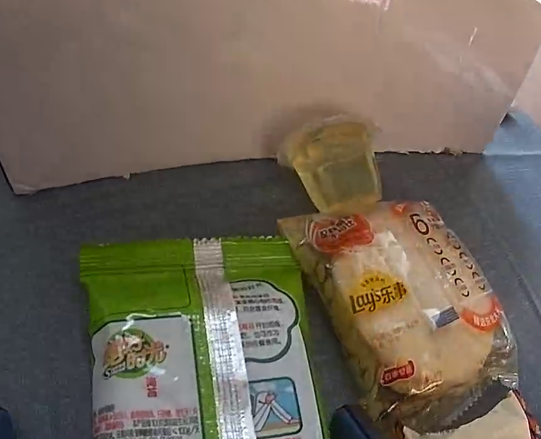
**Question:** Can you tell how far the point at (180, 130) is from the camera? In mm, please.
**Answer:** Its depth is about 154mm.

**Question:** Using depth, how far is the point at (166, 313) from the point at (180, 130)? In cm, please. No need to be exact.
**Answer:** Best guess: 8cm.

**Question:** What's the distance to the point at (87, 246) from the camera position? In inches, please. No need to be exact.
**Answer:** The point at (87, 246) sits about 5in away.

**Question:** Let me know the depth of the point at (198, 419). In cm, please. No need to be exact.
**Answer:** Roughly 9cm.

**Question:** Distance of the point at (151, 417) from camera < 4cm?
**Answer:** Nope.

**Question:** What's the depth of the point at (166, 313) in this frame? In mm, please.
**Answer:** Looks like 110mm.

